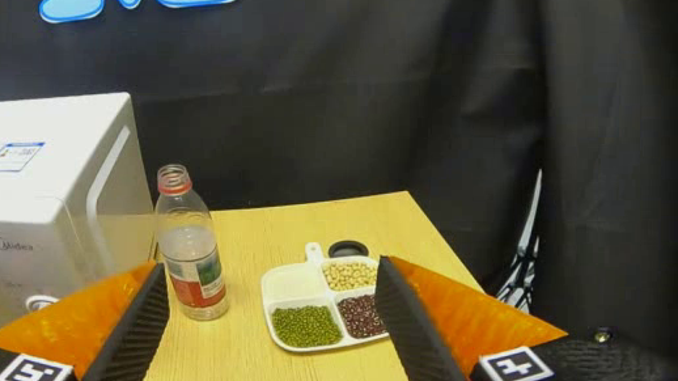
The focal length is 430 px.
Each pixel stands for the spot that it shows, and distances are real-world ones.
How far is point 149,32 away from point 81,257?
0.43 metres

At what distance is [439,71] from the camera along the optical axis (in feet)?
2.17

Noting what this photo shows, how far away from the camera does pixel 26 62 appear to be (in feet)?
1.61

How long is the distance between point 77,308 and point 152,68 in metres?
0.55

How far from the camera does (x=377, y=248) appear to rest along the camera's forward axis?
0.57 metres

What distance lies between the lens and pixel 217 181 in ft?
2.17

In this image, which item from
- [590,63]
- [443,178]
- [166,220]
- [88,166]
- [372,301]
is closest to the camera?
[88,166]

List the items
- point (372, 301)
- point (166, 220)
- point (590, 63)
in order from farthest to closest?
point (590, 63)
point (372, 301)
point (166, 220)

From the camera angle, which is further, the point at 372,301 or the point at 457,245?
the point at 457,245

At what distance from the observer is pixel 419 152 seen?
2.381ft

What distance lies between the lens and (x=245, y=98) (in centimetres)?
61.4

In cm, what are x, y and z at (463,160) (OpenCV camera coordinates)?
(22.5, -5.2, 72.9)

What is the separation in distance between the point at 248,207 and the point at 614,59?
0.67 m

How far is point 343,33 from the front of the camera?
0.60 metres

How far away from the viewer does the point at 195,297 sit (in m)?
0.42

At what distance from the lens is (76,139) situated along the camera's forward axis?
323 millimetres

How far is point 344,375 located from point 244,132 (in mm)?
432

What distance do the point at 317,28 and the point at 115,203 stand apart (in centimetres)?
42.0

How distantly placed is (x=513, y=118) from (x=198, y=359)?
0.64 metres

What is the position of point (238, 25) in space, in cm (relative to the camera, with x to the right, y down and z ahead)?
(-14.6, -27.5, 56.2)

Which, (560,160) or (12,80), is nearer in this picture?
(12,80)

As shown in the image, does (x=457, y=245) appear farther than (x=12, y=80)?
Yes

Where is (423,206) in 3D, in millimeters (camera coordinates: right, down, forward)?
(156, 37, 769)
